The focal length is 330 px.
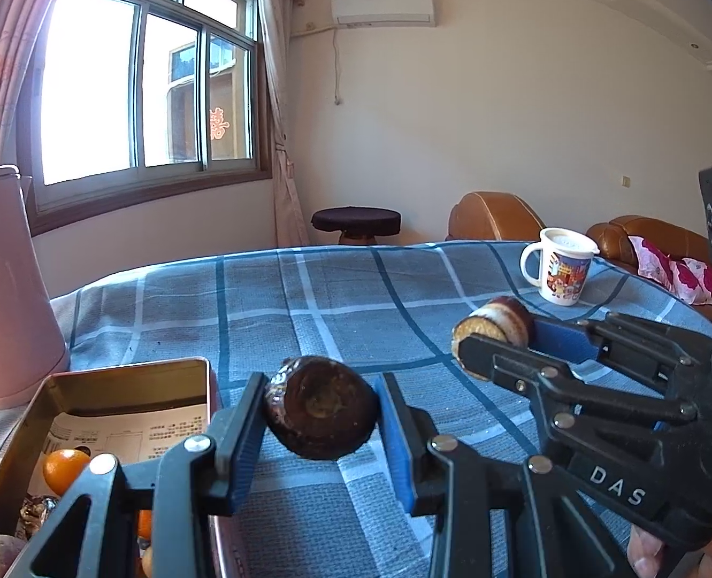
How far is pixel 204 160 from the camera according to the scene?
1590 millimetres

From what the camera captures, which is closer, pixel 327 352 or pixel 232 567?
pixel 232 567

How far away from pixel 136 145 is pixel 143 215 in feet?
1.062

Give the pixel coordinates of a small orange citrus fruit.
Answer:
(64, 469)

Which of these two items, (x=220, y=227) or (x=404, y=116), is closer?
(x=220, y=227)

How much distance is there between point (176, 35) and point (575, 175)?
2.874m

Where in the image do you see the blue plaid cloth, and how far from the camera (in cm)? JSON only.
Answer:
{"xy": [331, 307], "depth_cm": 37.3}

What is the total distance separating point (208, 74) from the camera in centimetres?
142.2

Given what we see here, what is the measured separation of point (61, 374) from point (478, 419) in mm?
330

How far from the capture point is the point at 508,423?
22.0 centimetres

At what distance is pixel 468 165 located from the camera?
2254mm

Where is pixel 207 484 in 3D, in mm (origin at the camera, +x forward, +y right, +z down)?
(63, -35, 47)

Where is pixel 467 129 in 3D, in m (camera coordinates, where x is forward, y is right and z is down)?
(2.150, 0.864, -1.193)

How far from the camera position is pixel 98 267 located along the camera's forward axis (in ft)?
3.028

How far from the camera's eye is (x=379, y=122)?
89.25 inches

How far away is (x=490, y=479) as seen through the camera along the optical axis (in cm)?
6.9

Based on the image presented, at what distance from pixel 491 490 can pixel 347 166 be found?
2.569 m

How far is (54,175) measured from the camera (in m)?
0.721

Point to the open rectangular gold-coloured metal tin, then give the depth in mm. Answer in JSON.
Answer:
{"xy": [128, 377], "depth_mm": 196}

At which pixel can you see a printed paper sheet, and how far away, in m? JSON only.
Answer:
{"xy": [138, 438], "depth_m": 0.181}

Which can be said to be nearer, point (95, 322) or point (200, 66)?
point (95, 322)
